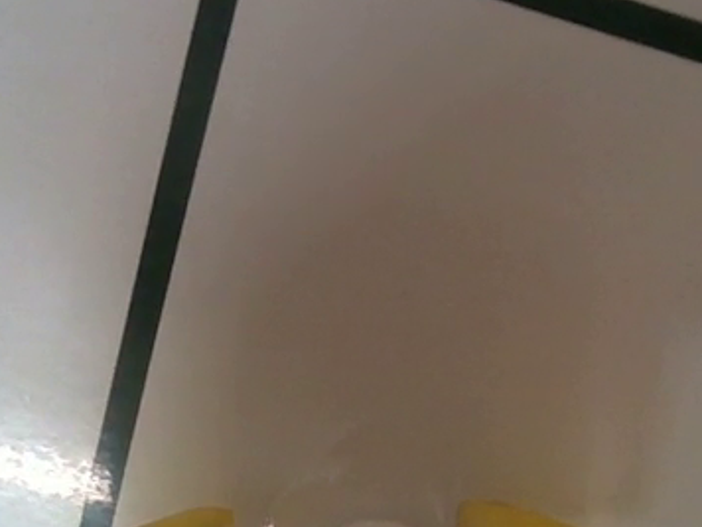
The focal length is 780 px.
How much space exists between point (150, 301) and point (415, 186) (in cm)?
3.3

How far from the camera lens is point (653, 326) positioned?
9.1cm

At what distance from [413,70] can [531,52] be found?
1.3 cm

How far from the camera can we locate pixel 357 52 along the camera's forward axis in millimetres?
82

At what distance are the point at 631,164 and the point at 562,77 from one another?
1.2cm

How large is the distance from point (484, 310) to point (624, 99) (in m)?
0.028

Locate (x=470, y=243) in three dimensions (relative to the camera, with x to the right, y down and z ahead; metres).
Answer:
(0.013, -0.002, 0.088)

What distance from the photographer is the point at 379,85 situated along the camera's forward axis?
83 mm

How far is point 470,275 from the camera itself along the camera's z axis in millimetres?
89

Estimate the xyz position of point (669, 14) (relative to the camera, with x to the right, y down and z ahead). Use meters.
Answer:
(0.033, -0.026, 0.081)

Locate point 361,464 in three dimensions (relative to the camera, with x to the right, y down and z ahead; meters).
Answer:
(0.001, 0.025, 0.096)

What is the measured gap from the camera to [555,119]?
0.084m

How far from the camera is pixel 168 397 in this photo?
0.093 meters

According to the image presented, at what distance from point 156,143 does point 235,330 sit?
23 millimetres

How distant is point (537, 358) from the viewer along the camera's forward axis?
92mm

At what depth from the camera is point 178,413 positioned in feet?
0.308

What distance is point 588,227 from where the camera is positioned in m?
0.088

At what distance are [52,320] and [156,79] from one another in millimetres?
31
